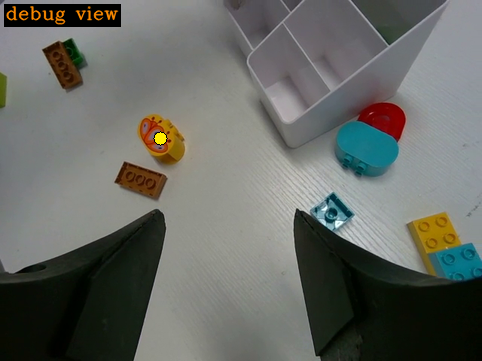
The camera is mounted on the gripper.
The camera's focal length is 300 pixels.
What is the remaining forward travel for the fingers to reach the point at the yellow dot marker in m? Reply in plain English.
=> Ignoring sideways offset, the point at the yellow dot marker is ahead of the fingertips along the gripper's pointing direction by 0.190 m.
